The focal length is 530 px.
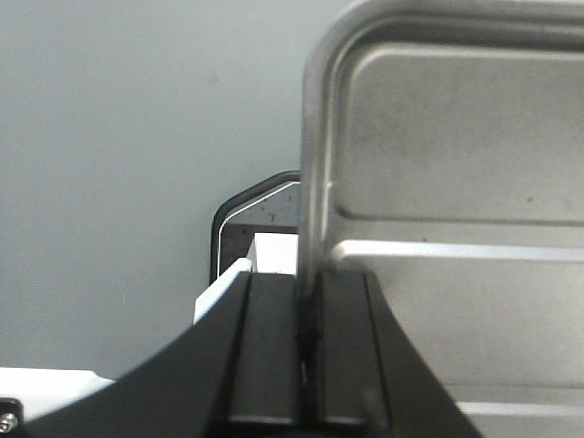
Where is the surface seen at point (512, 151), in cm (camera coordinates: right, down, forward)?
(4.3, -1.3, 10.4)

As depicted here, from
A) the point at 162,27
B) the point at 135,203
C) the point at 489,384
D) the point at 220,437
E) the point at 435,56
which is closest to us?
the point at 220,437

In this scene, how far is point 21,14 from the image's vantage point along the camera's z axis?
3.090ft

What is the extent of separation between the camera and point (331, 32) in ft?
0.375

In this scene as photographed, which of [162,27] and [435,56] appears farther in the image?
[162,27]

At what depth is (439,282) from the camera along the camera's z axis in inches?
4.43

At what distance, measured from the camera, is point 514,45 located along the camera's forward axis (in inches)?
4.30

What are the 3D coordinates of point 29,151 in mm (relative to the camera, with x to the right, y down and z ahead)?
(-488, -126, 997)

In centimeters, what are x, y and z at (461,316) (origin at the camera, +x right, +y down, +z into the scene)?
(3.7, 2.1, 11.7)

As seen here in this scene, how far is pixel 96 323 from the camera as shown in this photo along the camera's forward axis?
1079mm

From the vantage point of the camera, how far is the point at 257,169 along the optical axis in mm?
997

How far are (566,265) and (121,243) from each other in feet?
3.297

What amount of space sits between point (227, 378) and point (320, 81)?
0.202ft

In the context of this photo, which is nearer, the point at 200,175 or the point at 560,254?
the point at 560,254

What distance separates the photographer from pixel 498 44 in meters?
0.109

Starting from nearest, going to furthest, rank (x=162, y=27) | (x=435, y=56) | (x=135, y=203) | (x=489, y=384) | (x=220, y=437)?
(x=220, y=437), (x=435, y=56), (x=489, y=384), (x=162, y=27), (x=135, y=203)

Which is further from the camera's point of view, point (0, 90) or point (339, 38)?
point (0, 90)

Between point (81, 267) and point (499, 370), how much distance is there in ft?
3.407

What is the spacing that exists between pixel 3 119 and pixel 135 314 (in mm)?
444

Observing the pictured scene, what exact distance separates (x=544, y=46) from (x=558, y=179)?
2.8 cm

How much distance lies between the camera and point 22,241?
1.044 meters

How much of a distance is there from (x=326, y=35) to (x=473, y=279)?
6.2 centimetres

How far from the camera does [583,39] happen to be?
0.108 metres
